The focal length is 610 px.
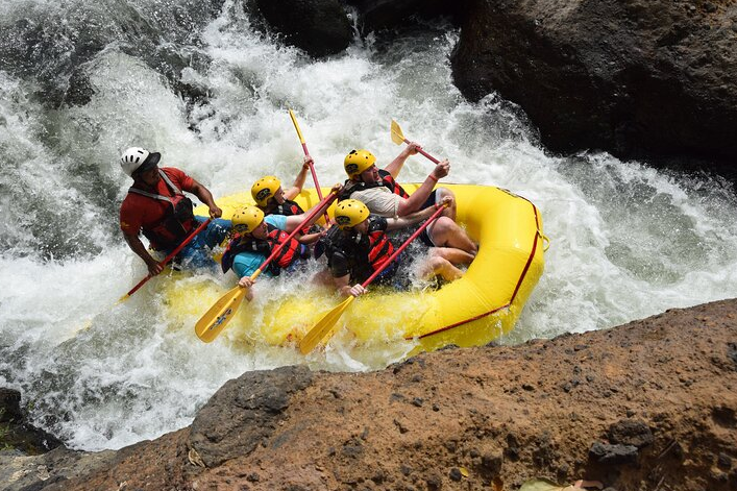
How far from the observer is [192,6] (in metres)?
8.03

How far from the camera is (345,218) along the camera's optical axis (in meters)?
4.16

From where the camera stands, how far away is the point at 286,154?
6.74 metres

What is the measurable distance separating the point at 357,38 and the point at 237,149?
2.29 m

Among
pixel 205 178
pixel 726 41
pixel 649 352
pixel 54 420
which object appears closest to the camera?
pixel 649 352

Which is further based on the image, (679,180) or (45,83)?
(45,83)

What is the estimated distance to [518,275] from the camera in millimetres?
4368

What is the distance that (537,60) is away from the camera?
605cm

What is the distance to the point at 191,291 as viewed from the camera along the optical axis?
4.76 meters

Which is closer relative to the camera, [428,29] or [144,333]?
[144,333]

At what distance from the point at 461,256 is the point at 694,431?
2672 mm

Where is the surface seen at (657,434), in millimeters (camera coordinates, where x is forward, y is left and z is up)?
(2286, -1087, -710)

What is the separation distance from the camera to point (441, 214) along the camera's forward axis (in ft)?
16.0

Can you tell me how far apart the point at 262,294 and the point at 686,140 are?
166 inches

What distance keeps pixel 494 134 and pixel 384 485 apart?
4.78 meters

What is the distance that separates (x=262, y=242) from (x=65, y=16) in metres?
4.92

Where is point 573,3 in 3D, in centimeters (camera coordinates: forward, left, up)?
(592, -200, 235)

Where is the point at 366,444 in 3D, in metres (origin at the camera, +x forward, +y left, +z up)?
(2.46, 0.01, -0.81)

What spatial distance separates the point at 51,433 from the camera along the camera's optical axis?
14.4ft

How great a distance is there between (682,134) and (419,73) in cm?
300

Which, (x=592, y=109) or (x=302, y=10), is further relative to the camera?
(x=302, y=10)

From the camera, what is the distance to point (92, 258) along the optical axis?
608 cm

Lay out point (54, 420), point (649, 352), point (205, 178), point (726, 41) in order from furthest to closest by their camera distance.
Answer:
point (205, 178)
point (726, 41)
point (54, 420)
point (649, 352)
